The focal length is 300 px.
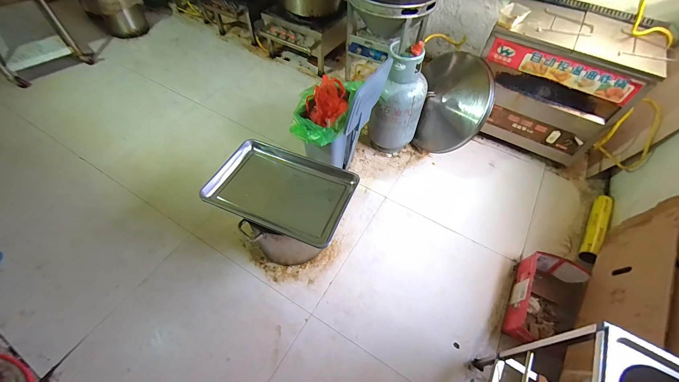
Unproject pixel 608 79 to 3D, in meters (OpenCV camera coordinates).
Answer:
(1.354, -0.563, 1.487)

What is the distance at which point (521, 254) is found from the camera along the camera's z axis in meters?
1.615

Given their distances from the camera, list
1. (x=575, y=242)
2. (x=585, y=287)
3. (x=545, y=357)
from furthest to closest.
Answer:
1. (x=575, y=242)
2. (x=585, y=287)
3. (x=545, y=357)

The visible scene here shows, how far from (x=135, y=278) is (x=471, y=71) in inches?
84.23

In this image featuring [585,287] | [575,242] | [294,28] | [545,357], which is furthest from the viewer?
[294,28]

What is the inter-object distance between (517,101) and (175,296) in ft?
7.256

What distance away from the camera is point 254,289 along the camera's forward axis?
1.453m

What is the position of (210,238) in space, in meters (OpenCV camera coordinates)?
(-0.703, 0.260, 1.613)

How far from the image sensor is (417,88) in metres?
1.633

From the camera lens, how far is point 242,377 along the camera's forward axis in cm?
124.9

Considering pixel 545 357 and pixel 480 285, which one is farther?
pixel 480 285

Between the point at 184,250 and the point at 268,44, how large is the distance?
186.2 cm

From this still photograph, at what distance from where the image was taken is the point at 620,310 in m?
1.098

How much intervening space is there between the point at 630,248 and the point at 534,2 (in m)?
1.448

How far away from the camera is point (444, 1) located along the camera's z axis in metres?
2.327

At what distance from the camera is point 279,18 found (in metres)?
2.327

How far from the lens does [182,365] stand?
1.276m

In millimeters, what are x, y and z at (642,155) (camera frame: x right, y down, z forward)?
(1691, -196, 1651)

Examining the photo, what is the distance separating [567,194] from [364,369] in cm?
159.8

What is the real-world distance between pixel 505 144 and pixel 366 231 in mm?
1184

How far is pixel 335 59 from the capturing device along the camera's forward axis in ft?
8.765

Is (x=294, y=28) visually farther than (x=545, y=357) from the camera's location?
Yes
